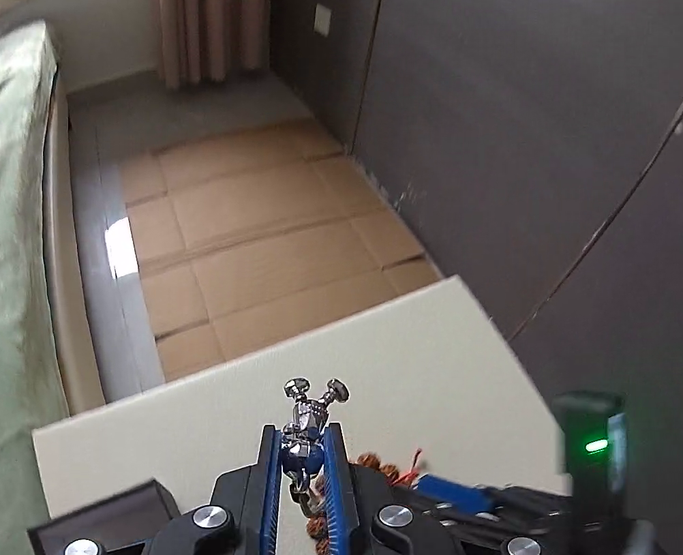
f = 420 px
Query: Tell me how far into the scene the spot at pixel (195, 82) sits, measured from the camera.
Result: 4.7 ft
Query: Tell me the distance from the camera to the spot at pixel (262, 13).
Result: 4.5 ft
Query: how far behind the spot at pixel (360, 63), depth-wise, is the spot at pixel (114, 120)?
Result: 0.8 ft
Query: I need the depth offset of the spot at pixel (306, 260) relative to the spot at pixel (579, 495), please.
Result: 2.8 ft
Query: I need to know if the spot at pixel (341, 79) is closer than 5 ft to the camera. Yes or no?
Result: Yes
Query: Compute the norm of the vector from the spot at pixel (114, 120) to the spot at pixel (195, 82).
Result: 1.1 ft
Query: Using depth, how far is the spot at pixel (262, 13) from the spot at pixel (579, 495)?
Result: 5.6 ft
